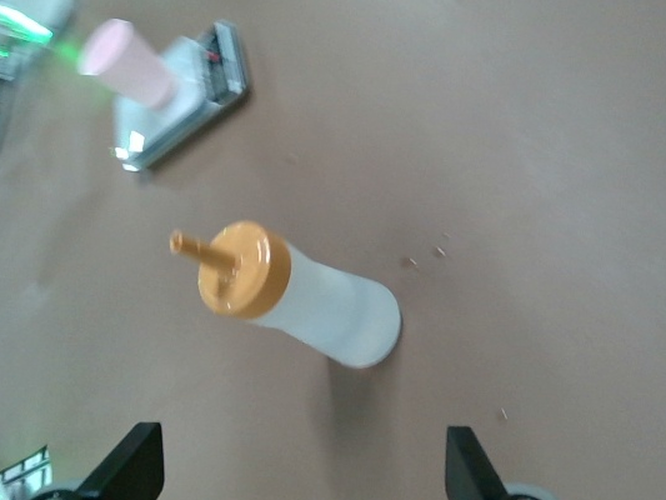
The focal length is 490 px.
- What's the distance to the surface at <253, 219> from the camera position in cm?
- In camera coordinates, the surface at <253, 219> has a depth of 50.6 cm.
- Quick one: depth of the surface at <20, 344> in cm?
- The camera is separated from the surface at <20, 344> by 66.6 cm.
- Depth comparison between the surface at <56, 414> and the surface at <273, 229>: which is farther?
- Of the surface at <56, 414> and the surface at <273, 229>, the camera is farther from the surface at <56, 414>.
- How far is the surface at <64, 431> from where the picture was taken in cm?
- The range from the camera to the surface at <64, 431> is 54.8 cm.
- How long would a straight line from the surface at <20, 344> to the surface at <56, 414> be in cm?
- The real-world distance between the surface at <20, 344> and the surface at <56, 414> is approximately 15.8 cm.
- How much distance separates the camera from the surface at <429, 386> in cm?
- Seen from the camera, the surface at <429, 386> lies at a depth of 34.6 cm.
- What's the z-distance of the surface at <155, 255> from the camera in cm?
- Looking through the camera, the surface at <155, 255> is about 57.4 cm away.
